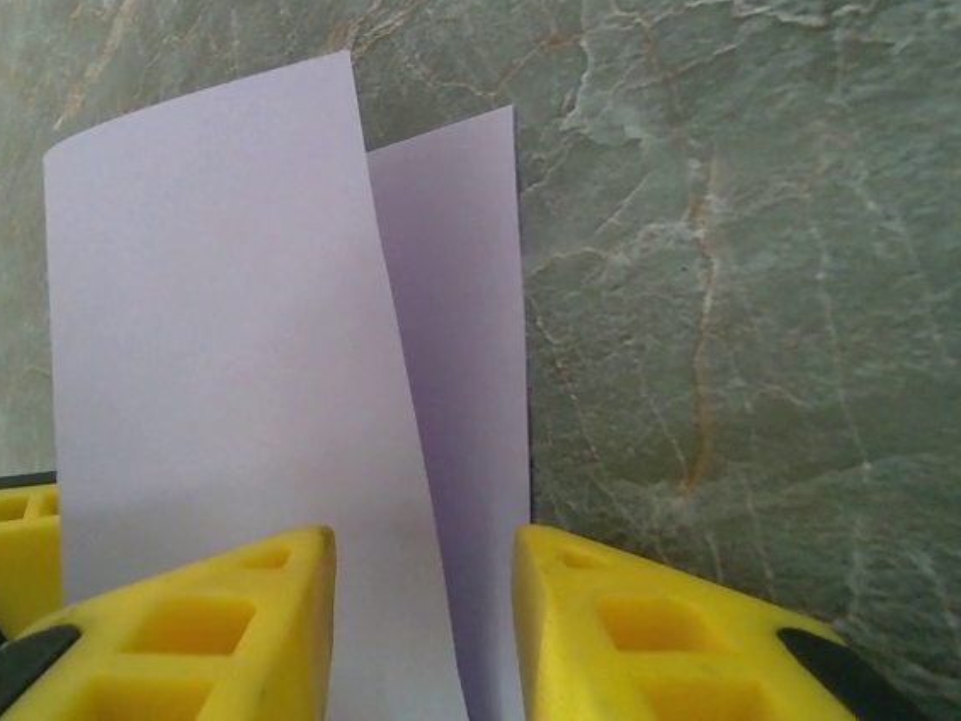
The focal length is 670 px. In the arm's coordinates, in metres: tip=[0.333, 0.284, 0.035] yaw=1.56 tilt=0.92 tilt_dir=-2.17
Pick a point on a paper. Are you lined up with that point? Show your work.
Paper: at (233, 405)
Where the gripper would land if lowered vertically: (504, 530)
Error right in the picture: about -0.035 m
Error up in the picture: about 0.019 m
Picture right, in the arm's axes = (cos(yaw), sin(yaw)) = (cos(1.56), sin(1.56)) = (0.011, 1.000)
Picture up, in the arm's axes = (-sin(yaw), cos(yaw)) = (-1.000, 0.011)
Move = error right * picture right + error up * picture up = -0.035 * (0.011, 1.000) + 0.019 * (-1.000, 0.011) = (-0.019, -0.035) m
Goal = tip + move = (0.333, 0.284) + (-0.019, -0.035) = (0.314, 0.249) m
Length of the move = sqrt((-0.019)^2 + (-0.035)^2) = 0.040 m
Lined up (within 0.02 m)? 0.040 >= 0.02, so no
